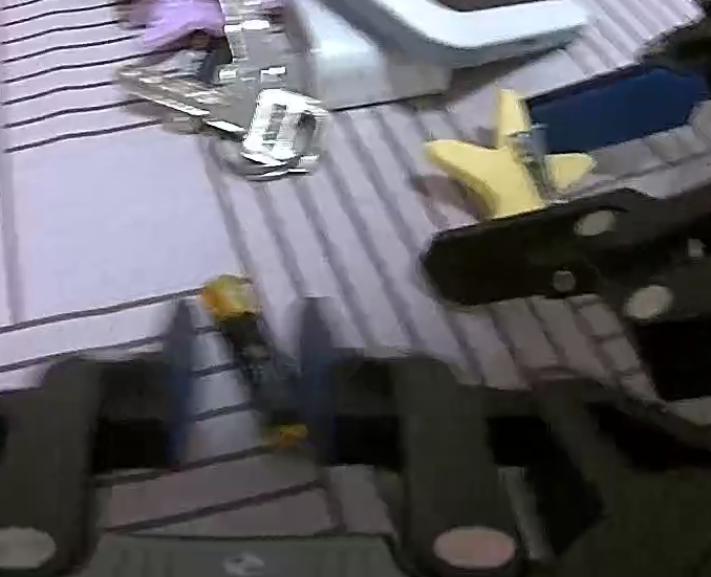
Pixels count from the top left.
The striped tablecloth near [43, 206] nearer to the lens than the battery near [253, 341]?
No.

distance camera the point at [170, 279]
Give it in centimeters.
I'd estimate 18.2 cm.

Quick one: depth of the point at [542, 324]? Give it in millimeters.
Maybe 183 mm.

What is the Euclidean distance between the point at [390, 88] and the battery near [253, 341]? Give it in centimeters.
approx 9.4 cm

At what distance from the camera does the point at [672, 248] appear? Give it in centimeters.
Maybe 12.4 cm.

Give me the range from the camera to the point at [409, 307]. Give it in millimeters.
Somewhere near 183 mm.

